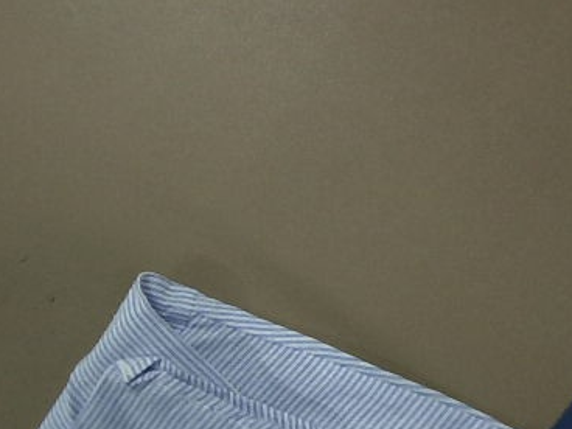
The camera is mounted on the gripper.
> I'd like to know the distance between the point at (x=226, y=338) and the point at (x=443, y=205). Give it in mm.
I get 97 mm.
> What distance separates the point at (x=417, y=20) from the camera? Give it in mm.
279 mm, roughly.
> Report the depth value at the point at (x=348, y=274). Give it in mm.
The point at (x=348, y=274) sits about 272 mm away.
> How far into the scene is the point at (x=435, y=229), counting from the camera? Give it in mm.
I'd say 269 mm.
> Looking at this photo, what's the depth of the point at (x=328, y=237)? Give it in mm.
Maybe 275 mm.
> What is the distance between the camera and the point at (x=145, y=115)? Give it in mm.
Close to 297 mm.
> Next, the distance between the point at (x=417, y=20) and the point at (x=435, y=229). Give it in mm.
It's about 80 mm.
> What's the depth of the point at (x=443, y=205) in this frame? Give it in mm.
I'd estimate 270 mm.
